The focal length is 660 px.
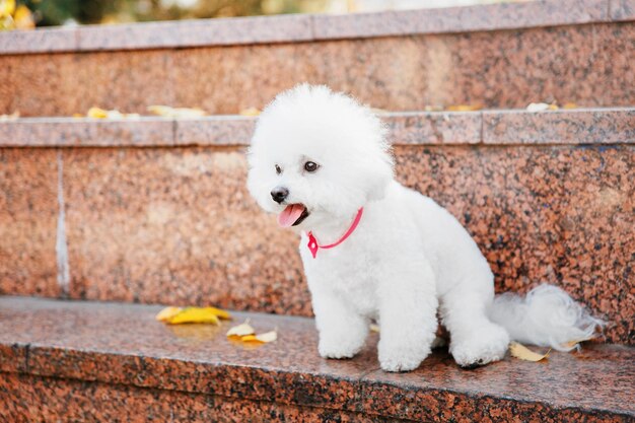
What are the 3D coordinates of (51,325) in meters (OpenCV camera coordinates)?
(-1.26, 0.54, 3.13)

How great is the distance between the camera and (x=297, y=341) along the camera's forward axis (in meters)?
2.89

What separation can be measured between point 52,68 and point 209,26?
1.16 m

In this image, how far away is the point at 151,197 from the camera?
140 inches

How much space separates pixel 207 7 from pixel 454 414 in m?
11.0

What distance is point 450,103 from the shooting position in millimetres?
3939

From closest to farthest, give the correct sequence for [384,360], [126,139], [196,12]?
1. [384,360]
2. [126,139]
3. [196,12]

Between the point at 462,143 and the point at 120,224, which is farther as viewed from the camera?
the point at 120,224

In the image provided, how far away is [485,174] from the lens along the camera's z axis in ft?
9.78

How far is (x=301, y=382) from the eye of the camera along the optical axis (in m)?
2.43

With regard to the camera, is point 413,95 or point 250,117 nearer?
point 250,117

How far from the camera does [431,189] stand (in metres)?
3.10

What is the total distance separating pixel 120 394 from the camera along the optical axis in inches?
106

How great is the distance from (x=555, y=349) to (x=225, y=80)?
267 centimetres

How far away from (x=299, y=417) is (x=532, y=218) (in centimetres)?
132

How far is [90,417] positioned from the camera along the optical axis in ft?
8.98

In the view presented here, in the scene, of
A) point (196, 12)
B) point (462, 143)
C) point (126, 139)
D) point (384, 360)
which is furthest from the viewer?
point (196, 12)

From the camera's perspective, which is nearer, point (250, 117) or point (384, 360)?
point (384, 360)

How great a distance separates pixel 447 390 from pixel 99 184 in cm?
227

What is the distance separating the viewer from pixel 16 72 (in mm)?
4621

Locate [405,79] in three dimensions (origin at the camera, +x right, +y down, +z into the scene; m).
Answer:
(0.53, -0.80, 4.02)

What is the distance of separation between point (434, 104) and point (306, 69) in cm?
85

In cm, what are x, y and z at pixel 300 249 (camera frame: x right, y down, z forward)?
(-7, 15, 270)
